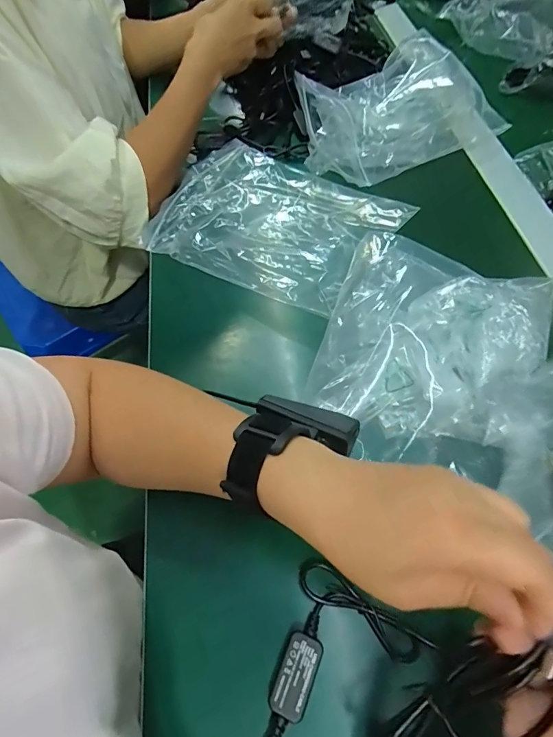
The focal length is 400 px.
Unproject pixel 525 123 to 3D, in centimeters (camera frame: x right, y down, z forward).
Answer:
(40.1, -39.4, 64.3)

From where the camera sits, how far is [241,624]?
294 millimetres

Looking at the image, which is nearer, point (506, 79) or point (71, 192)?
point (71, 192)

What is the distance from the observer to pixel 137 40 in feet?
1.881

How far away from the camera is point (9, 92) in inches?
13.63

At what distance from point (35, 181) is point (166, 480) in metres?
0.297

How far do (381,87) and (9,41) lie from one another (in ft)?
1.353

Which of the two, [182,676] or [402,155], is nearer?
[182,676]

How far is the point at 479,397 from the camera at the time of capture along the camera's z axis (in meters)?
0.303

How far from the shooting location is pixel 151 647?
0.916 feet

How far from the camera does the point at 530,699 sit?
18.4 centimetres

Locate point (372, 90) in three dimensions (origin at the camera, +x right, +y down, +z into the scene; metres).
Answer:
(0.123, -0.358, 0.516)

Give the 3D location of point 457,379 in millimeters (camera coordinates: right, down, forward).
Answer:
(140, 8, 308)

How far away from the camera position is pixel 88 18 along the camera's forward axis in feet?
1.389

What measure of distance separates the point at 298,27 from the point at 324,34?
0.039m

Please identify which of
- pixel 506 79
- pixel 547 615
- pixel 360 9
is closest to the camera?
pixel 547 615

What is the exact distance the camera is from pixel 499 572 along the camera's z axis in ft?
0.514

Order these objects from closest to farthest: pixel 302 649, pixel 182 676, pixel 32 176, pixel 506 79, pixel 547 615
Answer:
pixel 547 615
pixel 302 649
pixel 182 676
pixel 32 176
pixel 506 79

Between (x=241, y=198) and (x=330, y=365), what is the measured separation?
0.838 feet

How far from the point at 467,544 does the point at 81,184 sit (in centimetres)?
41.0

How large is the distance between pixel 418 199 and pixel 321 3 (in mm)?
276

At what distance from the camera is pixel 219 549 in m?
0.309

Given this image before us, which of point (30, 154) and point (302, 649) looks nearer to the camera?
point (302, 649)
